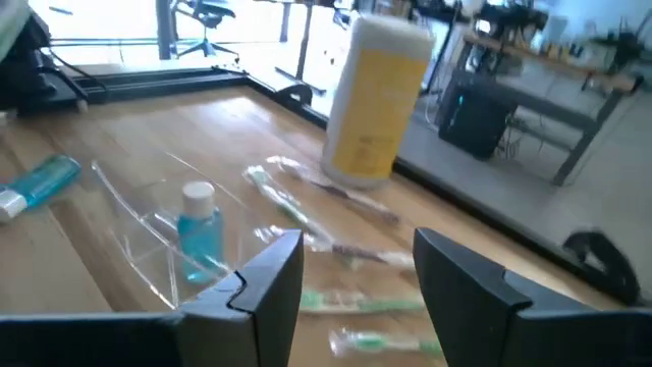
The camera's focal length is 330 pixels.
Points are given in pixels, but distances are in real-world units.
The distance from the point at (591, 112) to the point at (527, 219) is 3.9 ft.
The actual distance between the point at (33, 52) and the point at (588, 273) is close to 2.4 ft.
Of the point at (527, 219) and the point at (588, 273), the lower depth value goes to the point at (588, 273).
